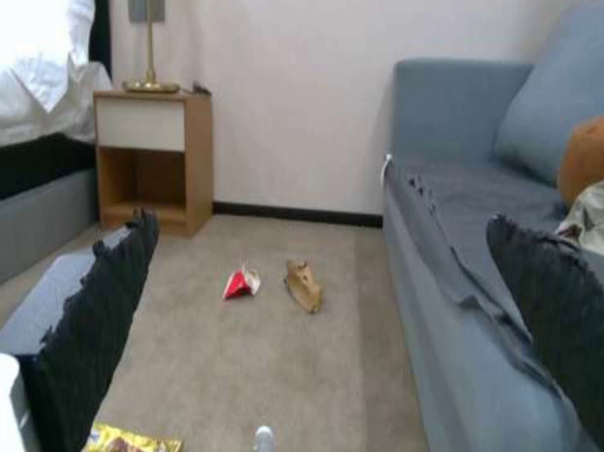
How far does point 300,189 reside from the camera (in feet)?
6.226

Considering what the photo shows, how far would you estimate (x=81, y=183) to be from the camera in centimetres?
159.5

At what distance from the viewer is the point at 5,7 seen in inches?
61.28

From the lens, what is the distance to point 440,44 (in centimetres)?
171.8

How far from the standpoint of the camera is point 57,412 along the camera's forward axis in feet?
0.239

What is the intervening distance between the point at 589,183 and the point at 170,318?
1.025 meters

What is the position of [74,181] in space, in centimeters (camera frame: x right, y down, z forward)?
(-91.3, -13.4, 155.7)

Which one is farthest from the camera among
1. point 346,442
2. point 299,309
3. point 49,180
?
point 49,180

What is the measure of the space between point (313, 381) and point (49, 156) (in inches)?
46.40

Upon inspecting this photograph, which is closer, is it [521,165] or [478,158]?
[521,165]

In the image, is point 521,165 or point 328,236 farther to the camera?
point 328,236

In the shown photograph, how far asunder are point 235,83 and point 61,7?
0.752 meters

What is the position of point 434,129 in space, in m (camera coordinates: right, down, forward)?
(0.538, -0.293, 1.627)

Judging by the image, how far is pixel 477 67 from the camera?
1576 mm

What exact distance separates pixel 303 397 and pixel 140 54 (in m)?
1.540

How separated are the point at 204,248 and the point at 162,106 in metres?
0.453

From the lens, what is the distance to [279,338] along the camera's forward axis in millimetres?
1067

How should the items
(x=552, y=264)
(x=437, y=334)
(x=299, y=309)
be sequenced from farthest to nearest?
(x=299, y=309) → (x=437, y=334) → (x=552, y=264)

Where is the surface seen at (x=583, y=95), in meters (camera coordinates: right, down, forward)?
(0.747, -0.260, 1.072)

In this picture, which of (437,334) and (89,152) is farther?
(89,152)

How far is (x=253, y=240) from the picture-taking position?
1.667 metres

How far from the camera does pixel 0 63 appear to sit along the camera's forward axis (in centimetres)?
116.0

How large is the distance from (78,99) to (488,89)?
157.6 cm
